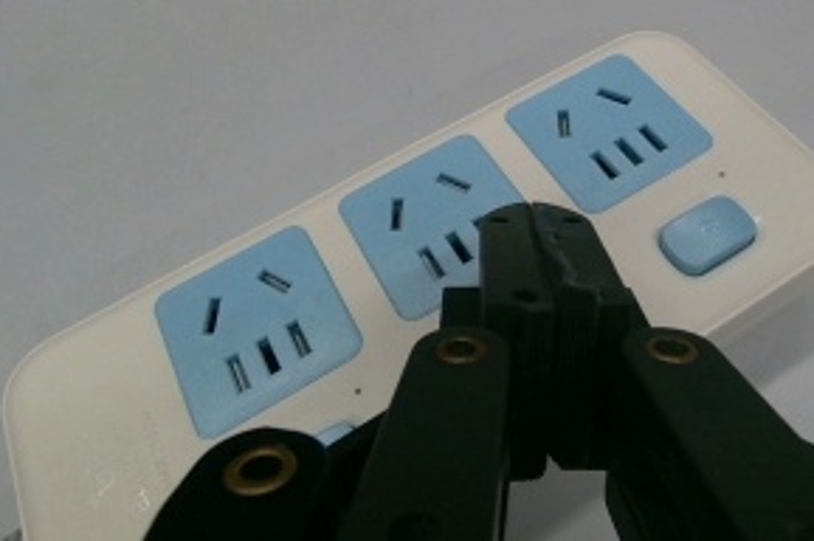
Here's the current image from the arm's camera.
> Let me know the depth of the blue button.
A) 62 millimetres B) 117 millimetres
B
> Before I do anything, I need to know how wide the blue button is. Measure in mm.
12 millimetres
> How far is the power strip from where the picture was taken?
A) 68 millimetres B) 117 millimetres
B
